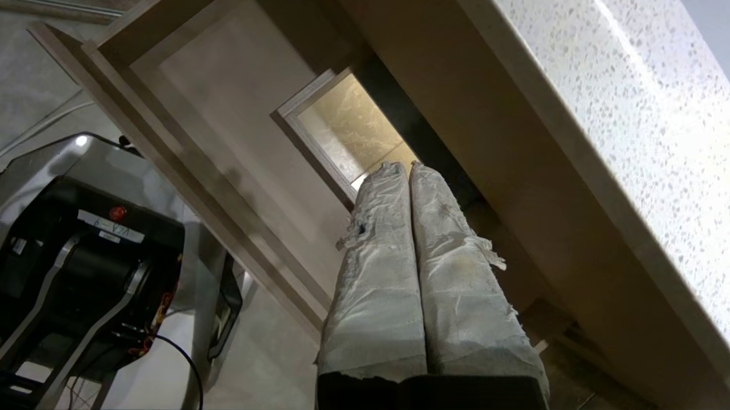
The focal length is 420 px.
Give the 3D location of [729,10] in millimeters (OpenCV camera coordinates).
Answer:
(466, -249, 514)

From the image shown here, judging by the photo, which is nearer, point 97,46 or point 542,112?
point 542,112

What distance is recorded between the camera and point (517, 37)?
0.276 meters

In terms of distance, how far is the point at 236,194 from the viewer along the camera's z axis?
0.808 m

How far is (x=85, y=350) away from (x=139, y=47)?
57.4 cm

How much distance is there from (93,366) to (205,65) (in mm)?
621

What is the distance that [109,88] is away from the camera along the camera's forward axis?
2.021ft

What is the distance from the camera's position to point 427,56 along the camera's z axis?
1.574 ft

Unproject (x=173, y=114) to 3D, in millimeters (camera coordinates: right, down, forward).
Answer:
(-367, -174, 792)

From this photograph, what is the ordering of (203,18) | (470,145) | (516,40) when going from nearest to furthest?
(516,40)
(470,145)
(203,18)

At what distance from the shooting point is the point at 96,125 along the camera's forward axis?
0.883 metres

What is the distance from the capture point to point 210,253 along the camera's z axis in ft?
2.722

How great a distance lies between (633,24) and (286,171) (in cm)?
65.6

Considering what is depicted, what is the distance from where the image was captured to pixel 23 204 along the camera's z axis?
2.422 ft

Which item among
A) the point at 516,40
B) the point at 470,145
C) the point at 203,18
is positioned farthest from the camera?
the point at 203,18

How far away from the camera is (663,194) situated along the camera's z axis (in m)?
0.306

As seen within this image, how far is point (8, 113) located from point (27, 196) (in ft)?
0.769

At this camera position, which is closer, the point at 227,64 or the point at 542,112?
the point at 542,112

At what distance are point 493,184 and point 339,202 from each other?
35.6cm

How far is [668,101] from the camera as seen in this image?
12.22 inches

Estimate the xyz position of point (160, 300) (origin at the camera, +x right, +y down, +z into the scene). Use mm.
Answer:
(-405, 189, 821)

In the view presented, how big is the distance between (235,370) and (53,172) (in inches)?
22.57
